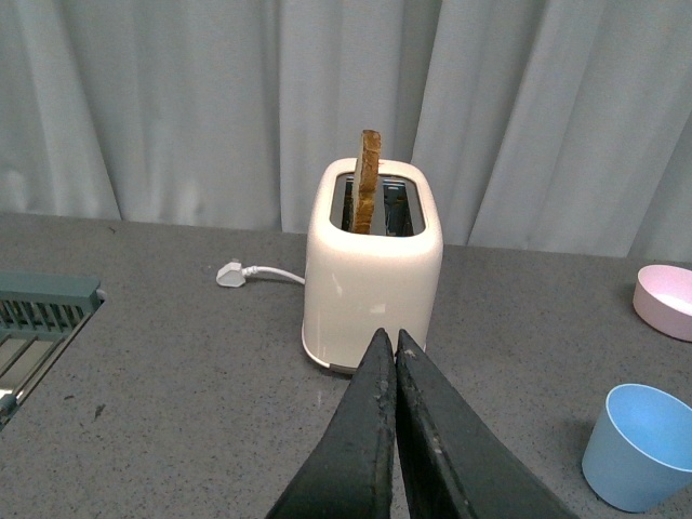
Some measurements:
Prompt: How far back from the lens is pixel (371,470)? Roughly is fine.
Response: ~6 cm

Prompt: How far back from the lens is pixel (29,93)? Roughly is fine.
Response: ~63 cm

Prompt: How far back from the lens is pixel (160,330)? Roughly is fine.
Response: ~51 cm

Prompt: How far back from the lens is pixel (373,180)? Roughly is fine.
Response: ~37 cm

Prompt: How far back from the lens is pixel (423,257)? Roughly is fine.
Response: ~38 cm

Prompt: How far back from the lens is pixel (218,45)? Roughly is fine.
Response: ~57 cm

